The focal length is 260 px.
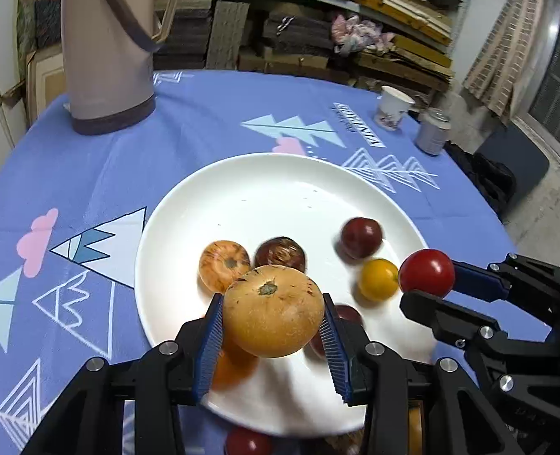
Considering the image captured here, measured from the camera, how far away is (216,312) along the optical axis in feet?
0.331

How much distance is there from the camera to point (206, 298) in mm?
182

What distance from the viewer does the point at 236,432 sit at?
11.6cm

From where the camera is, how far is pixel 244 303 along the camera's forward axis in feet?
0.325

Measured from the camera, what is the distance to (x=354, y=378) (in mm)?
67

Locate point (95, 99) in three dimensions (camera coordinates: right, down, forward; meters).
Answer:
(-0.268, -0.191, 0.269)

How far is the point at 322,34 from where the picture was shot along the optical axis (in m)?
1.067

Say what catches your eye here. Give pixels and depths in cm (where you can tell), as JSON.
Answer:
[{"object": "white plate", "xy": [272, 185], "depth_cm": 26.9}, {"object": "tomato", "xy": [427, 272], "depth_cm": 11.2}, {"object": "blue patterned tablecloth", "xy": [63, 185], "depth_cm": 23.0}, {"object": "tall beige thermos", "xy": [109, 35]}, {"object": "paper cup", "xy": [393, 106], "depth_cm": 45.0}, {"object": "tan round fruit", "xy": [273, 311], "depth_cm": 9.4}]

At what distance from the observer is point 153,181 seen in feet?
0.854

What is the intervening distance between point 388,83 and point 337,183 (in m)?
1.389

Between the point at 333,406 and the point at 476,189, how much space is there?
520 mm

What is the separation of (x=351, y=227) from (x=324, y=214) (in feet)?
0.170

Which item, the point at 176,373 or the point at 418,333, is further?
the point at 418,333

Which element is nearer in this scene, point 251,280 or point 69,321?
point 251,280

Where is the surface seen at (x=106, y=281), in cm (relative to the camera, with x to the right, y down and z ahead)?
(-14.6, 4.5, 17.7)

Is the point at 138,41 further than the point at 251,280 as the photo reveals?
Yes

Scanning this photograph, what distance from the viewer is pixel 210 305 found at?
0.106 m

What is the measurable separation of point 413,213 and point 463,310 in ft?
0.828
